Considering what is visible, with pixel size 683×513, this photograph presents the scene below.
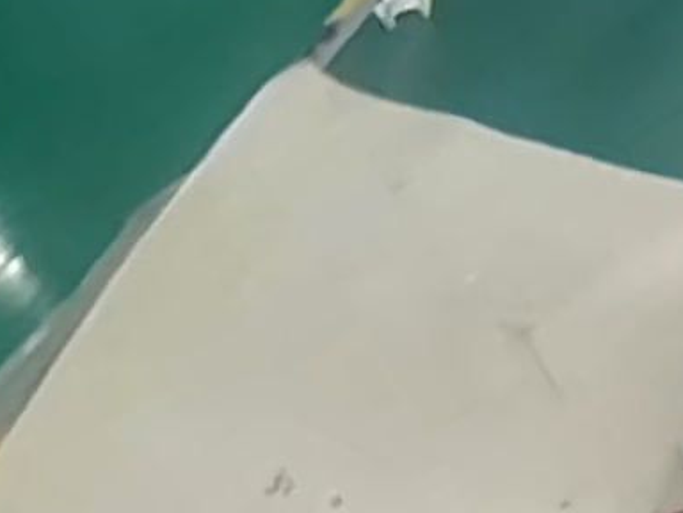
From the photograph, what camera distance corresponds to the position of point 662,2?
0.623m

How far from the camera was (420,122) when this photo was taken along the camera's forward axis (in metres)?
0.526

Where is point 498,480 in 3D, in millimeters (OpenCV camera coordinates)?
(50, 71, 401)

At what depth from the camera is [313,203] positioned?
1.601ft

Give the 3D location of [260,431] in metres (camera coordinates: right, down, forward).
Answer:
(-0.026, 0.057, 0.419)

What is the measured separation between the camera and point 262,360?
44.0cm

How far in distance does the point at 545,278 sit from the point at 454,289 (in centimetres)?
3.4

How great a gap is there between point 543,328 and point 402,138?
0.112 metres

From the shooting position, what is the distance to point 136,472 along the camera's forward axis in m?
0.406

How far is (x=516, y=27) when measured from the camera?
630mm

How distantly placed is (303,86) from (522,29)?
0.147m

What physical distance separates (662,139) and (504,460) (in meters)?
0.252

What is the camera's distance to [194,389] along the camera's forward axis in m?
0.430

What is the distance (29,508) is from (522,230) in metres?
0.203

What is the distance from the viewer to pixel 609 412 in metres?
0.413

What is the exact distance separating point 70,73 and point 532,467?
29.00 inches

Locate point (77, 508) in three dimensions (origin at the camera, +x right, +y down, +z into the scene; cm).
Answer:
(-7.9, 7.6, 39.9)

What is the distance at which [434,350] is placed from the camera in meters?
0.445
